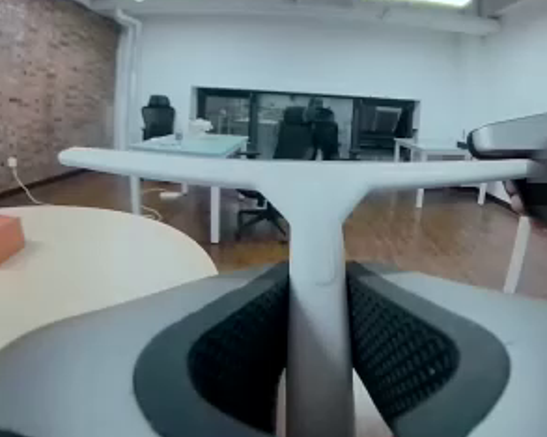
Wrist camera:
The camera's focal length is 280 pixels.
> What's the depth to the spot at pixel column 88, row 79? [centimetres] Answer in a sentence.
Looking through the camera, the spot at pixel column 88, row 79 is about 353.5 cm away.
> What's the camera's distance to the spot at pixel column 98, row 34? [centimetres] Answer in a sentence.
The spot at pixel column 98, row 34 has a depth from the camera of 337.4 cm.
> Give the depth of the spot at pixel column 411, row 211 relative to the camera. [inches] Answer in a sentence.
The camera is separated from the spot at pixel column 411, row 211 by 123.3 in.
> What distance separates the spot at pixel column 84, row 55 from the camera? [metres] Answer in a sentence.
The z-distance from the camera to the spot at pixel column 84, row 55 is 3.281 m.
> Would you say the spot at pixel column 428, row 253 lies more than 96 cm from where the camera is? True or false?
True.
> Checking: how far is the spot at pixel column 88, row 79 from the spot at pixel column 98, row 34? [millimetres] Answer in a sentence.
Between the spot at pixel column 88, row 79 and the spot at pixel column 98, row 34, the distance is 703 mm.
